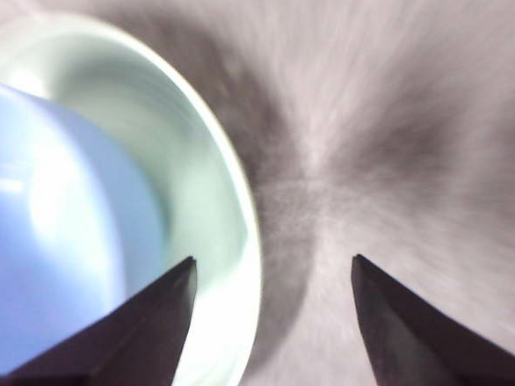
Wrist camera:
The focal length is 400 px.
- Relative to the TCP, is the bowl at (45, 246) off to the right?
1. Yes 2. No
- 2
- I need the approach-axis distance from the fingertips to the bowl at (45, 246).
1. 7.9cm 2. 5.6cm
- 2
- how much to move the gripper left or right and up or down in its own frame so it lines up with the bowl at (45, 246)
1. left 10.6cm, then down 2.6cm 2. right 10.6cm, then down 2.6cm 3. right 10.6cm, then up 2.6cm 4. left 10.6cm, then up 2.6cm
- 1
